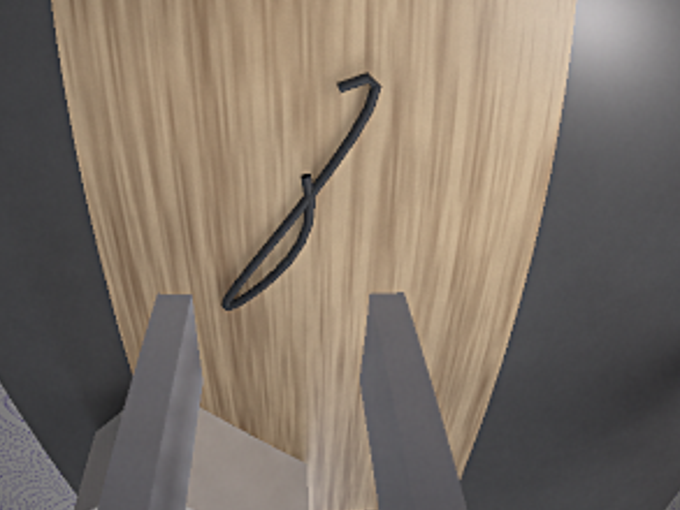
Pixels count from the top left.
Depth reading at the box seen at <226, 501>? Round it.

30 cm

Need the closer of the spot at <425, 191> and the spot at <42, 91> to the camera.

the spot at <42, 91>

Find the distance between the spot at <342, 52> and the camera. Round it.

22 cm

Would the spot at <625, 360> be farther from the viewpoint than the spot at <623, 209>?

yes

what's the real distance the box seen at <226, 501> to the spot at <623, 209>
Round it.

28 cm

What is the Euclidean distance between the spot at <24, 8> and the spot at <42, 91>? Round it.

4 cm

